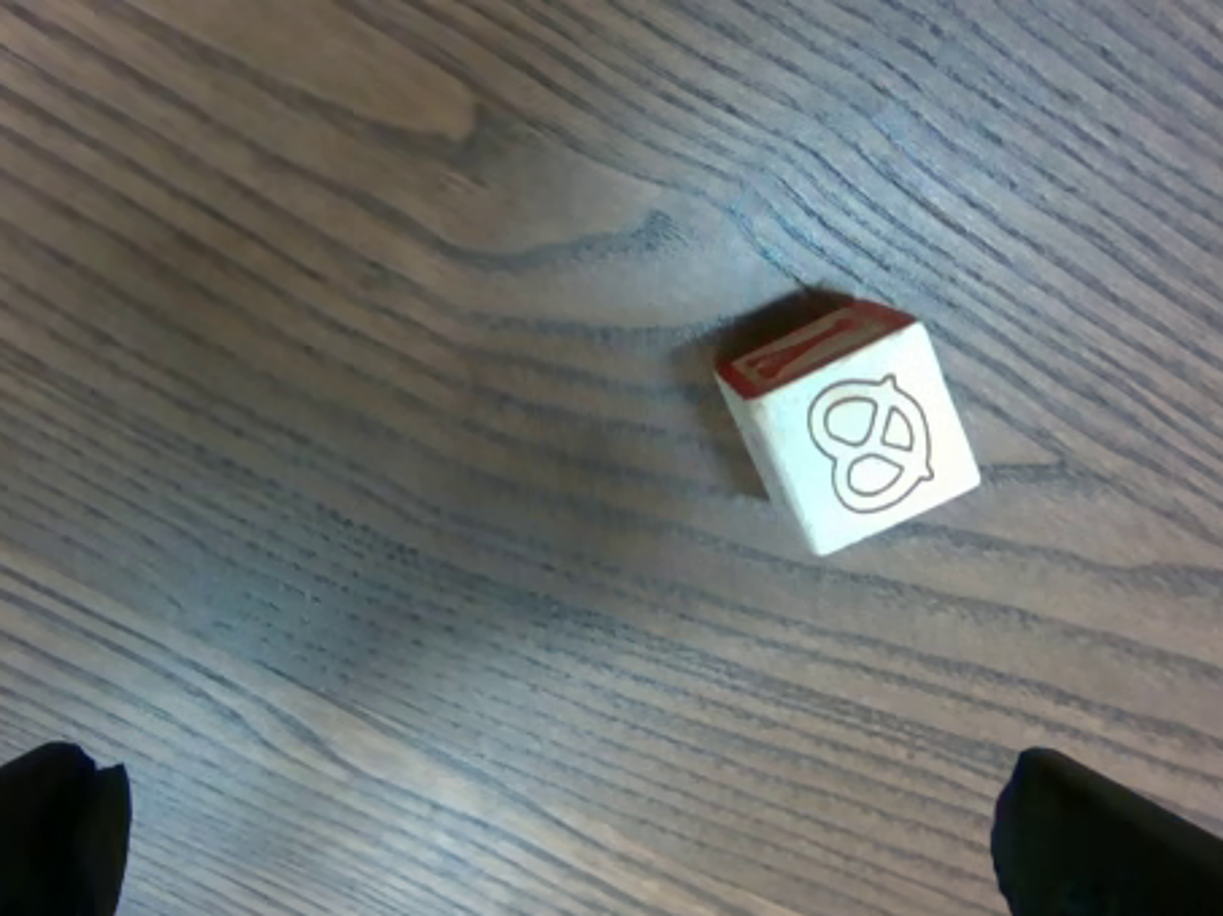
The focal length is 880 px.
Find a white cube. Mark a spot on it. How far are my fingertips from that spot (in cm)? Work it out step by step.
Where the fingertips would meet: pixel (521, 799), depth ≈ 9.5 cm
White cube: pixel (840, 401), depth ≈ 13.8 cm
Ahead = object depth − fingertip depth = 13.8 − 9.5 = 4.3 cm
Right of the fingertips ≈ 5.0 cm
Down from the fingertips ≈ -4.8 cm
Distance = √(ahead² + right² + down²) = √(4.3² + 5.0² + (-4.8)²) = 8.2 cm
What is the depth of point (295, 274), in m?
0.163
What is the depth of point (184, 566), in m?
0.180
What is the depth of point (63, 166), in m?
0.157
